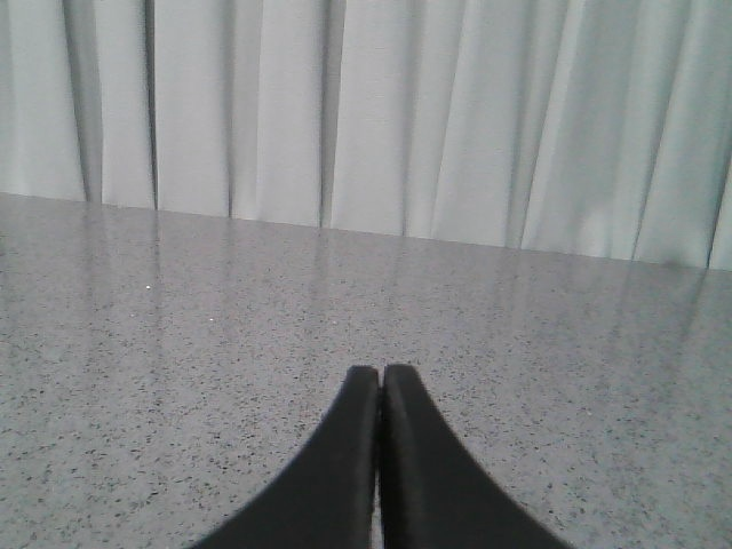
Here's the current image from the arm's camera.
Prompt: Now find how far the surface at (134,87) is from the surface at (522,498).
a. 153.0 centimeters
b. 71.0 centimeters
Response: b

Prompt: How far does the surface at (156,504) lie from the point of view of this shot?
a. 25.2 centimeters
b. 13.6 centimeters
Response: a

Prompt: Could you figure out which of the surface at (110,380) and the surface at (615,68) is farther away?
a. the surface at (615,68)
b. the surface at (110,380)
Response: a

Prompt: What's the depth of the surface at (522,498) in this frame?
a. 28.2 centimeters
b. 42.9 centimeters
c. 98.7 centimeters
d. 65.0 centimeters
Response: a

Prompt: If I'm looking through this camera, how far away is the surface at (134,87)?
a. 36.2 centimeters
b. 77.2 centimeters
Response: b

Prompt: Work out how far the surface at (671,520) is from the camera's viewpoint.
a. 47.3 centimeters
b. 28.5 centimeters
c. 10.3 centimeters
d. 17.1 centimeters
Response: b

Prompt: Check: the surface at (302,515) nearer than 20 centimeters to camera?
a. No
b. Yes
Response: b

